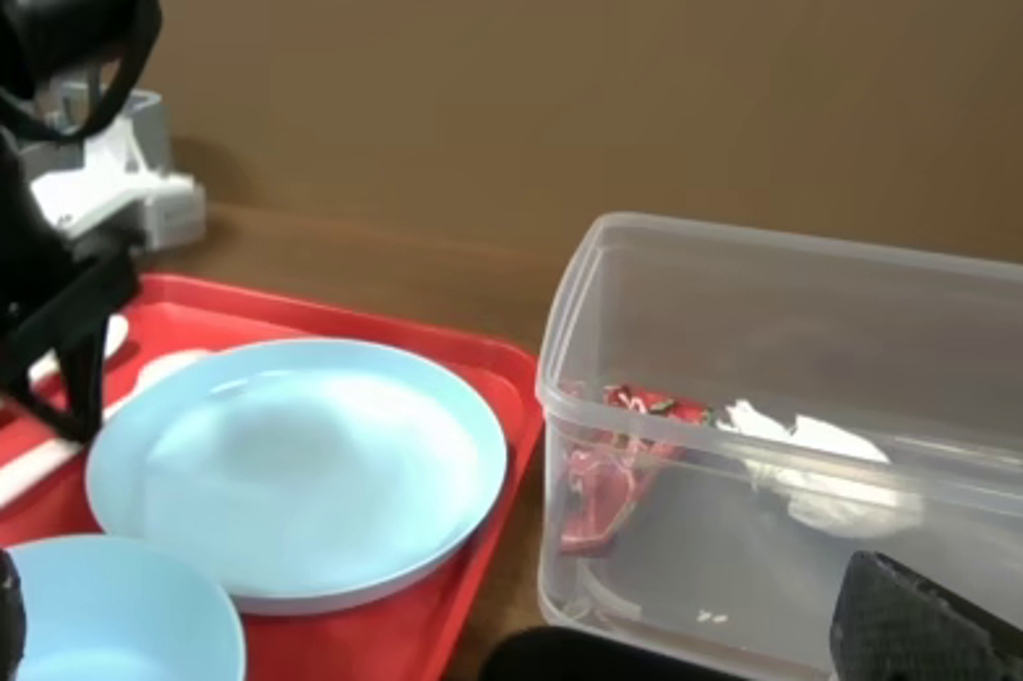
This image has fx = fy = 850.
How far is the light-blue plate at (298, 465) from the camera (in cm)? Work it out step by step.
Actual span ≈ 18.0 cm
Opposite edges: (87, 477), (502, 477)
Span in the image = 502 − 87 = 415 px
Distance from the camera = focal length × actual span / span in the image = 850 × 18.0 / 415 = 36.9 cm
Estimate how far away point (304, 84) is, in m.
0.645
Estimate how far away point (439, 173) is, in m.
0.641
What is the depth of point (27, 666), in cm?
28.0
